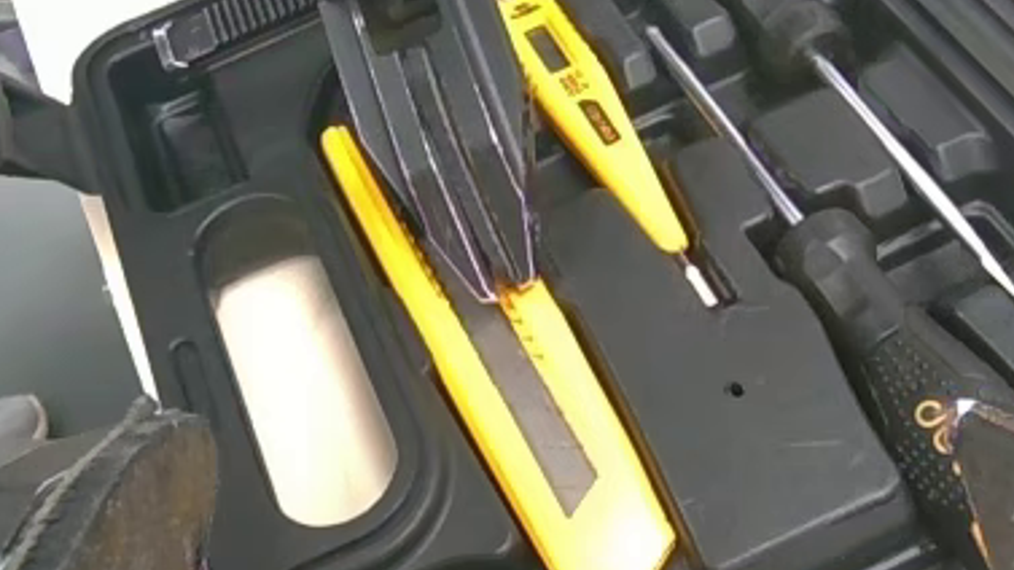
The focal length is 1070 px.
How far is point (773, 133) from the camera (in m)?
0.230
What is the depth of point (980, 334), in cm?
19.9
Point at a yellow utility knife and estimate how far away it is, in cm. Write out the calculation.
Pixel: (539, 415)
Endpoints: (445, 384), (564, 320)
Apparent size = √((564 - 445)² + (384 - 320)²) = 135 px
Physical size ≈ 2.7 cm
Depth = focal length × physical size / apparent size = 1070 × 2.7 / 135 = 21.4 cm
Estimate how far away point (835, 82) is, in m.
0.235
